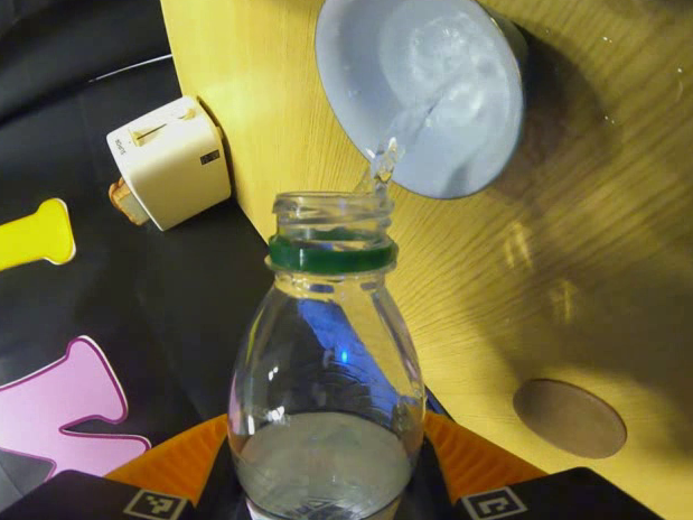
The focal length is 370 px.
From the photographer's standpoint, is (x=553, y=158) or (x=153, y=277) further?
(x=153, y=277)

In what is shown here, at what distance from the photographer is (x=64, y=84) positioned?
0.573m

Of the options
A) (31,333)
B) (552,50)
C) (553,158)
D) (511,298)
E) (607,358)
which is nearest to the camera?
(552,50)

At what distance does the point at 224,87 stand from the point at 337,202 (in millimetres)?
385

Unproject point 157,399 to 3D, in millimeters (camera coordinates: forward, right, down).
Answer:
(416, -258, 221)

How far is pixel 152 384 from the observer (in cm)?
42.6

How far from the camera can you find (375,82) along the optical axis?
0.303 ft

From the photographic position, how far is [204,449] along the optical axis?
9.6 centimetres

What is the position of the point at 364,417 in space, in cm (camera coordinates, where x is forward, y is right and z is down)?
(8.9, 0.5, 4.8)

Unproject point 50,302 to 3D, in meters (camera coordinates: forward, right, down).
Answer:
(0.434, -0.472, 0.081)

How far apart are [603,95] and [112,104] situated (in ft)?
3.035

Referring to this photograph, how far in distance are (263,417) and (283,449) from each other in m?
0.012

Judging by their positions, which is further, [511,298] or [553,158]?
[511,298]

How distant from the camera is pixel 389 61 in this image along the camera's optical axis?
0.084 m

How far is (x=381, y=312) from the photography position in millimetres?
94

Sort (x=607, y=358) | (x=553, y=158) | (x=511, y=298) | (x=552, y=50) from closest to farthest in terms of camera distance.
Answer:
(x=552, y=50), (x=553, y=158), (x=607, y=358), (x=511, y=298)

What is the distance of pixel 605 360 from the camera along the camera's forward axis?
0.408 feet

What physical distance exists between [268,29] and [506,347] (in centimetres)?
29.1

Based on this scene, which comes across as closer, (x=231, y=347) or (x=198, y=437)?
(x=198, y=437)

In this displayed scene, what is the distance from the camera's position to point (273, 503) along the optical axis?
3.32 inches

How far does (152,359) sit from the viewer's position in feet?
1.474

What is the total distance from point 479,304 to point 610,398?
3.94 inches

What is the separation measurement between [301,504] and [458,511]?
46mm
